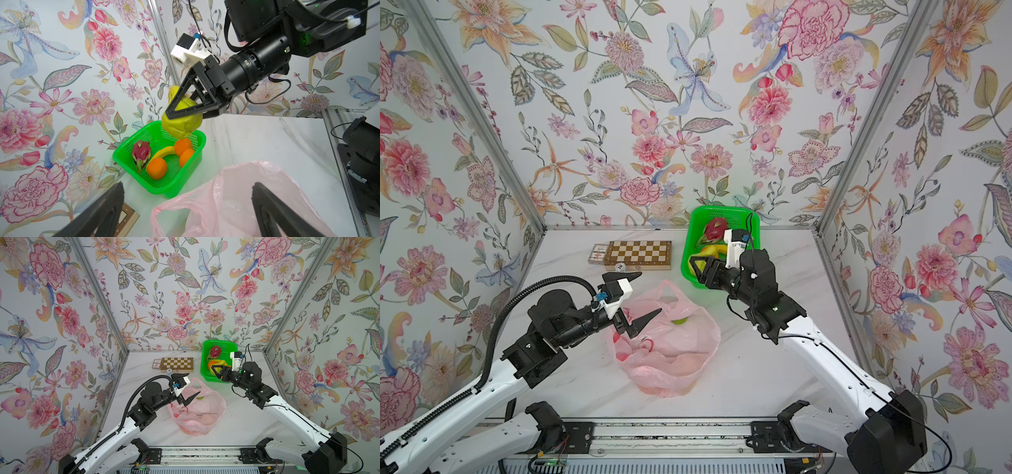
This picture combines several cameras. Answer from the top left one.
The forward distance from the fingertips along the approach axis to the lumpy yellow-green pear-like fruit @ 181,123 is 12 cm.
